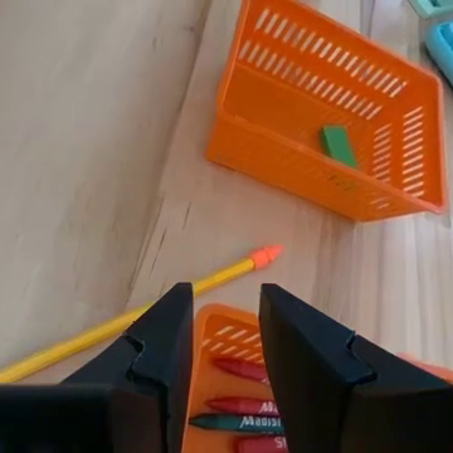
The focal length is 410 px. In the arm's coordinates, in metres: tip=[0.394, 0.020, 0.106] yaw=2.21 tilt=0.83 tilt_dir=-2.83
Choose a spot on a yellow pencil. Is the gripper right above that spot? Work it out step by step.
Yellow pencil: pixel (101, 332)
Where the gripper would land: (138, 352)
Offset right in the picture ≈ -0.020 m
Offset up in the picture ≈ 0.008 m
Picture right, in the arm's axes = (cos(yaw), sin(yaw)) = (cos(2.21), sin(2.21)) = (-0.597, 0.803)
Picture up, in the arm's axes = (-sin(yaw), cos(yaw)) = (-0.803, -0.597)
Move = offset right × picture right + offset up × picture up = -0.020 × (-0.597, 0.803) + 0.008 × (-0.803, -0.597) = (0.006, -0.021) m
Target = tip + move = (0.394, 0.020) + (0.006, -0.021) = (0.400, -0.001) m
Length of the move = √(0.006² + (-0.021)²) = 0.022 m
Lined up (within 0.02 m)? 0.022 ≥ 0.02, so no
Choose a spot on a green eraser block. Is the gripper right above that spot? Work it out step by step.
Green eraser block: pixel (336, 144)
Where the gripper would land: (138, 352)
Offset right in the picture ≈ 0.134 m
Offset up in the picture ≈ 0.151 m
Picture right, in the arm's axes = (cos(yaw), sin(yaw)) = (cos(2.21), sin(2.21)) = (-0.597, 0.803)
Picture up, in the arm's axes = (-sin(yaw), cos(yaw)) = (-0.803, -0.597)
Move = offset right × picture right + offset up × picture up = 0.134 × (-0.597, 0.803) + 0.151 × (-0.803, -0.597) = (-0.201, 0.017) m
Target = tip + move = (0.394, 0.020) + (-0.201, 0.017) = (0.193, 0.037) m
Length of the move = √((-0.201)² + 0.017²) = 0.202 m
Lined up (within 0.02 m)? 0.202 ≥ 0.02, so no
